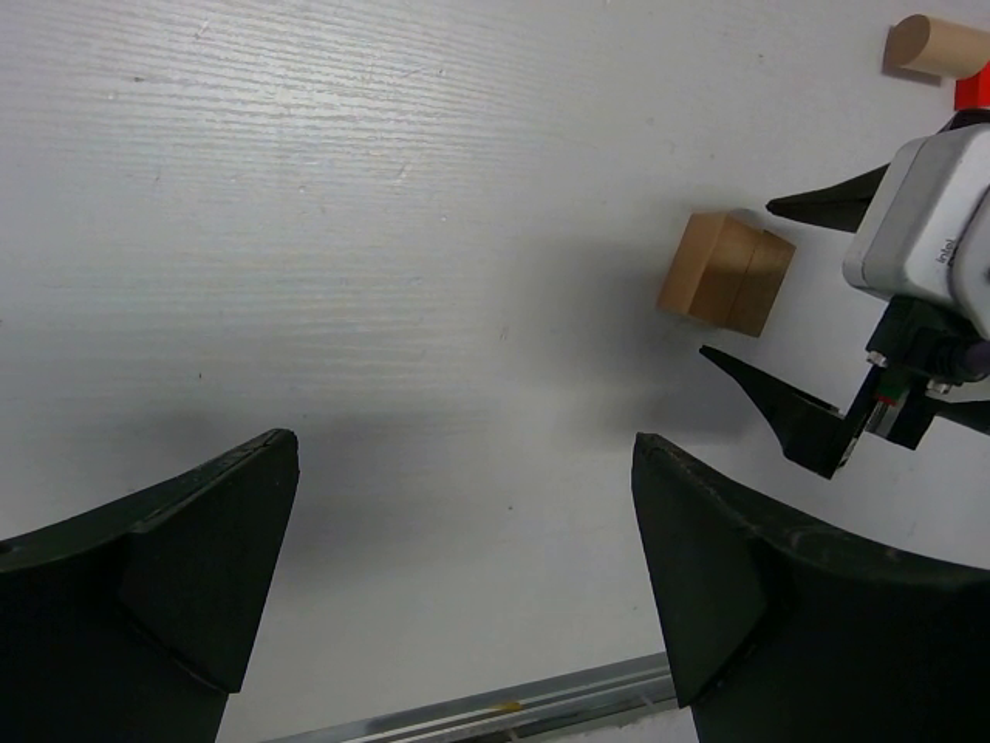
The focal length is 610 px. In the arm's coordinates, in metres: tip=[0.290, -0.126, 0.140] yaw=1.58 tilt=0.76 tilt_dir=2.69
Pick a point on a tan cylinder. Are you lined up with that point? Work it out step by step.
Tan cylinder: pixel (930, 45)
Where the gripper would land if lowered vertically: (359, 358)
Error right in the image ≈ 0.289 m
Error up in the image ≈ 0.147 m
Image right, in the arm's axes = (cos(yaw), sin(yaw)) = (cos(1.58), sin(1.58)) = (-0.009, 1.000)
Image up, in the arm's axes = (-sin(yaw), cos(yaw)) = (-1.000, -0.009)
Move = error right · image right + error up · image up = 0.289 · (-0.009, 1.000) + 0.147 · (-1.000, -0.009) = (-0.150, 0.288) m
New position = tip + move = (0.290, -0.126) + (-0.150, 0.288) = (0.140, 0.162) m
Length of the move = √((-0.150)² + 0.288²) = 0.325 m
Lined up (within 0.02 m)? 0.325 ≥ 0.02, so no
